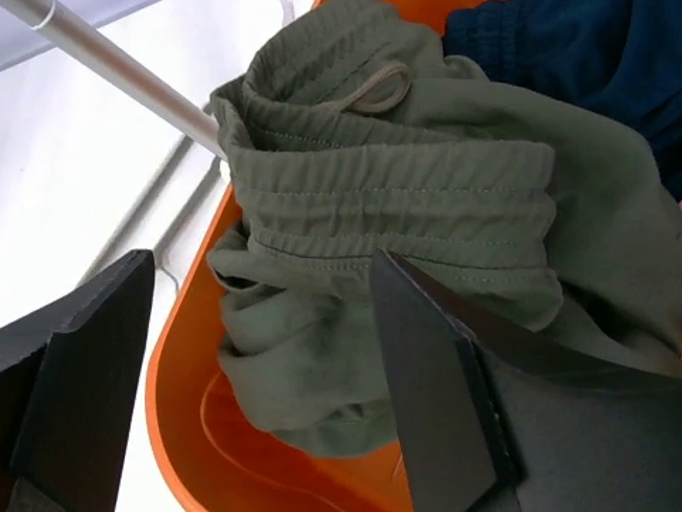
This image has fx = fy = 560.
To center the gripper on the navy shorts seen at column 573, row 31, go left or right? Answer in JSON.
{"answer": "right"}
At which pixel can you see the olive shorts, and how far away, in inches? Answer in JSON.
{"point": [403, 172], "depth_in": 8.1}
